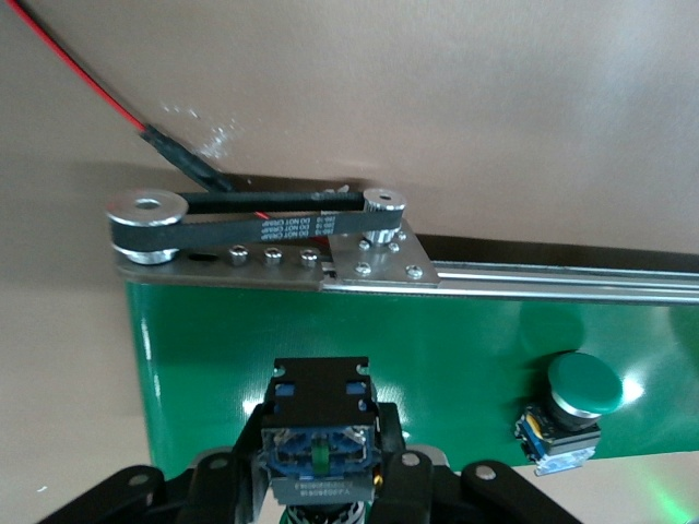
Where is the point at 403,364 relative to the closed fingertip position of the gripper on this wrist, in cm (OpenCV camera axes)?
(3.6, -1.3, 5.1)

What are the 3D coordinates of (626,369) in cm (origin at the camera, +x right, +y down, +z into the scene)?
(16.7, 6.3, 25.6)

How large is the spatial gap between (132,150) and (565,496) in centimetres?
59.2

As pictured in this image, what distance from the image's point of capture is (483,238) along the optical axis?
267mm

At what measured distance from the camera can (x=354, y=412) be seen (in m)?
0.122

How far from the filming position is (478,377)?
0.233 metres

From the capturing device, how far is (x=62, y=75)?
0.177 metres

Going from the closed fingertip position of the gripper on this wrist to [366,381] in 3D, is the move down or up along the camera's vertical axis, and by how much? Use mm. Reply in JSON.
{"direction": "up", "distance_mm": 26}

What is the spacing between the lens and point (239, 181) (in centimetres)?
21.7

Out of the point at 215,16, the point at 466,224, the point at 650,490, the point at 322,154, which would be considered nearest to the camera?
the point at 215,16

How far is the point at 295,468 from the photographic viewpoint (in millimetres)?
125

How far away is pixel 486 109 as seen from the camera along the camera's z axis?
0.721 ft

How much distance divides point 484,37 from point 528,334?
149mm

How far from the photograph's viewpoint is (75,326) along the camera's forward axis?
0.815ft

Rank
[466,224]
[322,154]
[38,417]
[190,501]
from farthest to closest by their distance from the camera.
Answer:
[38,417]
[466,224]
[322,154]
[190,501]

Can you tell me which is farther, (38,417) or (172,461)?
(38,417)

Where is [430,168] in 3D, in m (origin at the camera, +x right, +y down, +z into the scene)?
(0.043, -0.054, 0.233)

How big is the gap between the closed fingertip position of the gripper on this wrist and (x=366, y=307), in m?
0.053

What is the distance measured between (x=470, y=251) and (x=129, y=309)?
0.196 m

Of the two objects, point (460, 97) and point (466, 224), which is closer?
point (460, 97)

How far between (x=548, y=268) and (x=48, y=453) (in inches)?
14.32

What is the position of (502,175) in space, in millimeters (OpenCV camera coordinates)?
(87, -53, 244)

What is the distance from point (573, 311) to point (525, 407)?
0.072 meters

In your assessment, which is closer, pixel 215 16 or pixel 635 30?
pixel 215 16

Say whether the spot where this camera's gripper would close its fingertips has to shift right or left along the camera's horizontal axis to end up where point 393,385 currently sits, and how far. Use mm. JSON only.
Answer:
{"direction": "right", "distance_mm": 32}

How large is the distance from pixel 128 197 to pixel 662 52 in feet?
0.881

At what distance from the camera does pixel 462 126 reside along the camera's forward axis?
0.730ft
